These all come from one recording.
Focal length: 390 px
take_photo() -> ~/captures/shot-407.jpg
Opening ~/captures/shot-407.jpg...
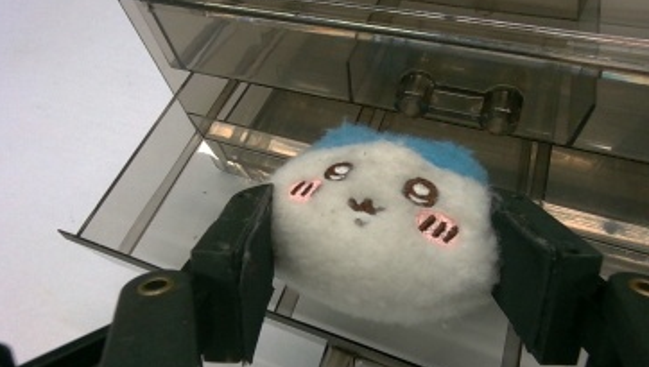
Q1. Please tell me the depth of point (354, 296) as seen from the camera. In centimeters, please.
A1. 8.3

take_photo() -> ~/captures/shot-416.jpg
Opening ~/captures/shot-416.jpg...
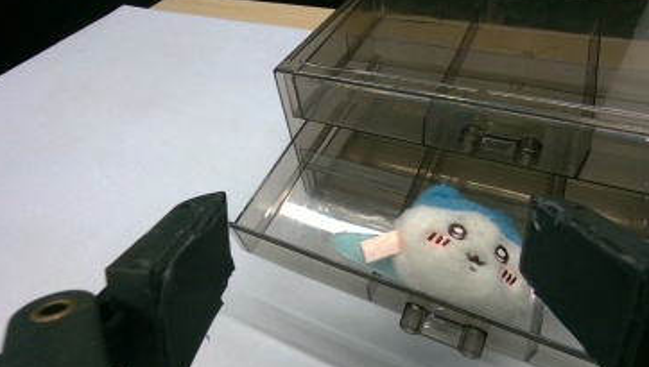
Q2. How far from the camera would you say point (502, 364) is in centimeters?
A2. 18.8

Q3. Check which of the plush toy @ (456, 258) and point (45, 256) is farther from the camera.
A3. point (45, 256)

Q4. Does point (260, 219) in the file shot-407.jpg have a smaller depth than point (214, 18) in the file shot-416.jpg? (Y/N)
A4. Y

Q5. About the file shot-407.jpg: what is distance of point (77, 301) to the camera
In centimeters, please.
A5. 18.6

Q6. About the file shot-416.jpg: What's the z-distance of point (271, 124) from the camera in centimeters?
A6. 34.6

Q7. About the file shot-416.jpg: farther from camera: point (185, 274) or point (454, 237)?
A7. point (454, 237)

